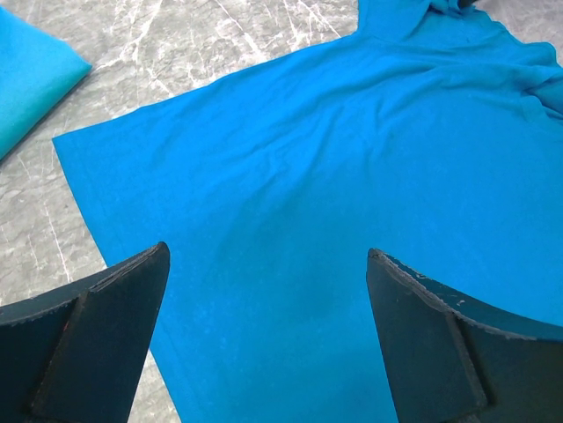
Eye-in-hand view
How far off is the cloth seen at (352, 132) from the point at (406, 317)? In inches, please. Answer: 12.7
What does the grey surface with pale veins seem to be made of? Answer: It seems to be made of marble or a marble-patterned material.
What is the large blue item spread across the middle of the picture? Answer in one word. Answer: Cloth
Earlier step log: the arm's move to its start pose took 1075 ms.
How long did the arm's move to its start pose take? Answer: The move to the start pose took 1075 ms.
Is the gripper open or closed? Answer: It is open
